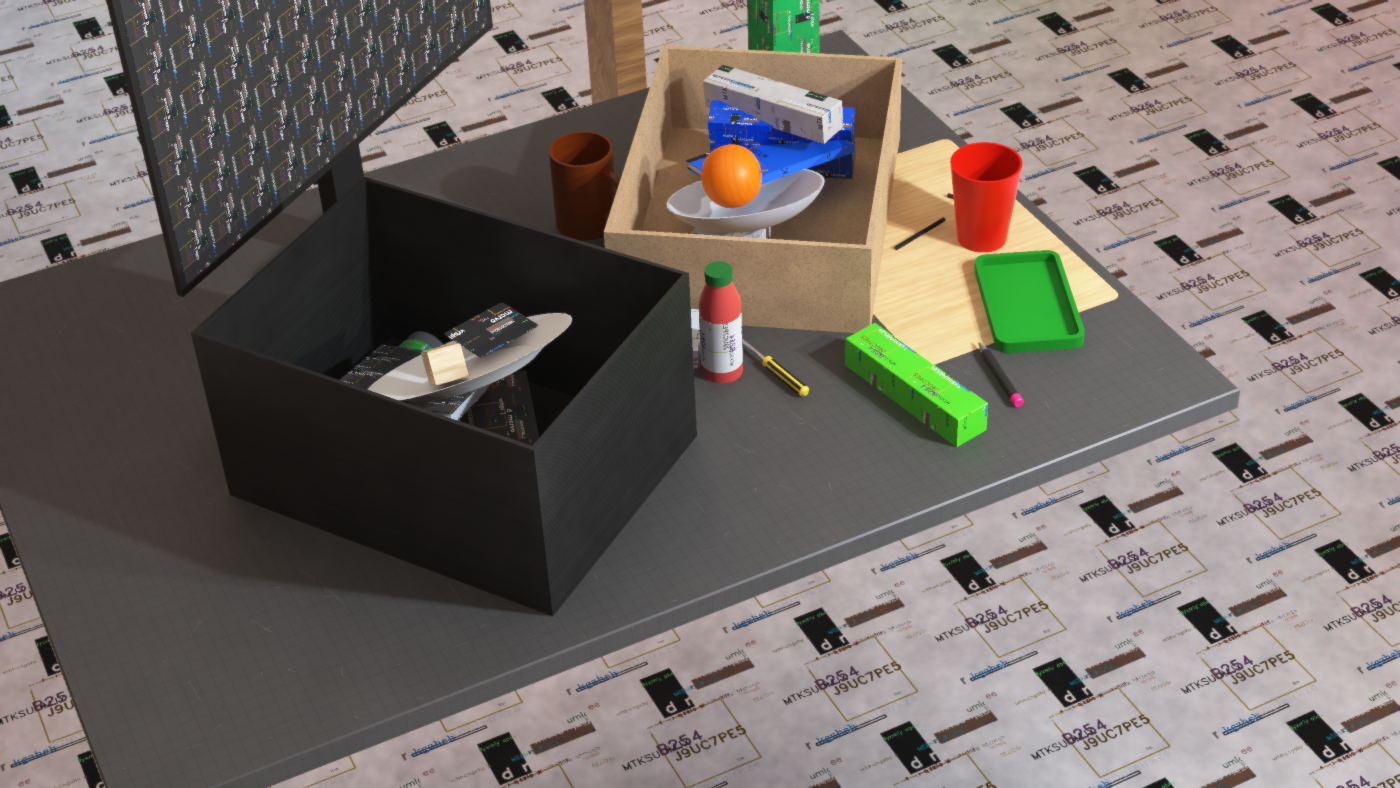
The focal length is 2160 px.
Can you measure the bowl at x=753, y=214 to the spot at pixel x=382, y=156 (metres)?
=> 1.84 m
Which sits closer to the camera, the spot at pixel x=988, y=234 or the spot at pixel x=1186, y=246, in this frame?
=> the spot at pixel x=988, y=234
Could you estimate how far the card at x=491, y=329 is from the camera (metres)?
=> 2.24 m
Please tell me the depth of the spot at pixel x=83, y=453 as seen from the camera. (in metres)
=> 2.35 m
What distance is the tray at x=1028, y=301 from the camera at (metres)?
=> 2.49 m
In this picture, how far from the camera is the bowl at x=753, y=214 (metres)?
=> 2.46 m
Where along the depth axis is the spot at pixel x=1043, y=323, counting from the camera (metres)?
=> 2.45 m
